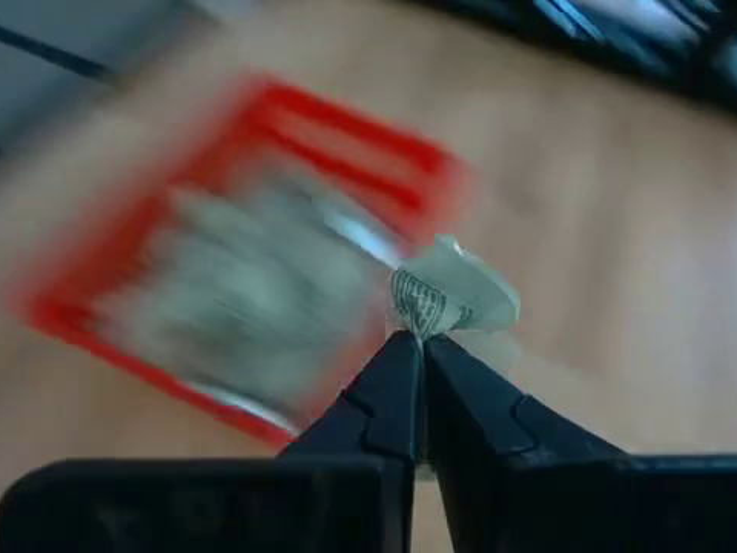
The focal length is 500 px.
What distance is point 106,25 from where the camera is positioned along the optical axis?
33.1cm

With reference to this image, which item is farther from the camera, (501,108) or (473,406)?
(501,108)

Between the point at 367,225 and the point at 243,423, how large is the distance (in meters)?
0.115

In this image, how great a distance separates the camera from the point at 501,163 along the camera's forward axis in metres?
0.310

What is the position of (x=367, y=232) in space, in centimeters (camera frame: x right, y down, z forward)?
(0.0, -2.2, 25.5)

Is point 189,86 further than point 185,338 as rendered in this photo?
Yes

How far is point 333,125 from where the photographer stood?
29.9 cm

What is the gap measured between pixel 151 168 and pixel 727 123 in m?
0.411

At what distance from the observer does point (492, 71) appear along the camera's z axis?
0.367 m

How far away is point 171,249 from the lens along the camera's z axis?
232 mm

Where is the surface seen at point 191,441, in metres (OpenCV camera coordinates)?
(-0.067, 0.063, 0.192)

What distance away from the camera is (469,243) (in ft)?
0.881

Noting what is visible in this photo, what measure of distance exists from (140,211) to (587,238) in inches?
9.36

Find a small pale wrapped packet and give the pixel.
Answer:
(450, 295)

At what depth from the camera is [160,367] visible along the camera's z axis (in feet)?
0.661

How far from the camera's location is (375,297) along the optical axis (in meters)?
0.236

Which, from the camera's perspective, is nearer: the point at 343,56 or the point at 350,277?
the point at 350,277
